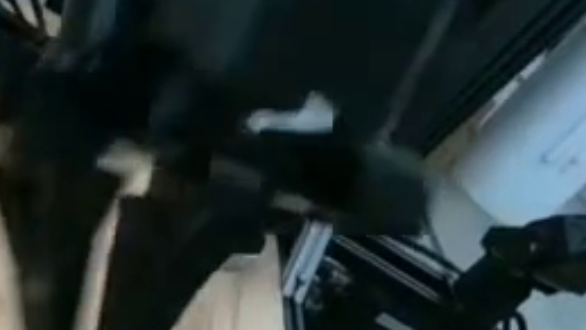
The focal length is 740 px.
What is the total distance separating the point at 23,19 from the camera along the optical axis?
0.662 m

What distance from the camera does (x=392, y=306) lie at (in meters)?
0.768

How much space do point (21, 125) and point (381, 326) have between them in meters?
0.651

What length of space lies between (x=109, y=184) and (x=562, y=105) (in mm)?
4165

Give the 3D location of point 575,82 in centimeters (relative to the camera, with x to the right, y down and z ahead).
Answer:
(137.8, -38.9, 406.0)

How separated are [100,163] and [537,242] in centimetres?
66.4

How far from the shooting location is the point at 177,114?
189 mm

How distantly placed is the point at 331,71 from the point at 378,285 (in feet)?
2.051

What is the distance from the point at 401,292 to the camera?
2.510 feet

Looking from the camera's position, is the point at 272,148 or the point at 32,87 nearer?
the point at 32,87

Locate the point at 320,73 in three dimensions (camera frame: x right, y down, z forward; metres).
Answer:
(0.005, -0.018, 0.154)

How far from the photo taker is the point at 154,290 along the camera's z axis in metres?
0.194

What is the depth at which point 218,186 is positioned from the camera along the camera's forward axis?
7.78 inches

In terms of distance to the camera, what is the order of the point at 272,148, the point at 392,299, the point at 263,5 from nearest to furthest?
the point at 263,5, the point at 272,148, the point at 392,299

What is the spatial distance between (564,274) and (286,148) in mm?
617

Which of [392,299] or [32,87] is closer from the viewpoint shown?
[32,87]

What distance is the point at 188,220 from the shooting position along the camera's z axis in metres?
0.196

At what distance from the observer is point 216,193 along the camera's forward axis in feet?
0.641

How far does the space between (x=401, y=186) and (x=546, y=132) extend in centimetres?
411.1

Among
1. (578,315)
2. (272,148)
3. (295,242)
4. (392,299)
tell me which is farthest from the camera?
(578,315)

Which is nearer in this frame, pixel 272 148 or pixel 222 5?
pixel 222 5

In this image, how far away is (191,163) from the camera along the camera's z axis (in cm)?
20.2

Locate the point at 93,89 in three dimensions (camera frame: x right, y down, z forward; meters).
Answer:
(-0.049, -0.019, 0.177)
